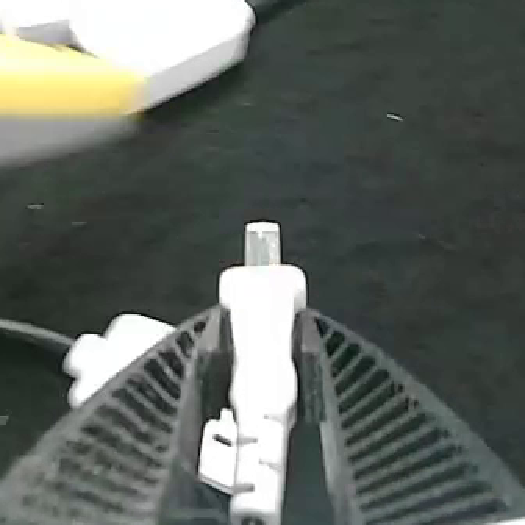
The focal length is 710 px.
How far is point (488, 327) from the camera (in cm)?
20.7
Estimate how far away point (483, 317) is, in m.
0.21
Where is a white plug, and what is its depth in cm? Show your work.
Location: (178, 32)
Endpoints: (90, 53), (253, 16)
Size in pixels = sqrt((253 - 90)**2 + (53 - 16)**2) = 167 px
Real size ~ 5.3 cm
Distance from the camera = focal length * real size / size in pixels = 710 * 5.3 / 167 = 22.5 cm
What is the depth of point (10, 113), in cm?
9.5
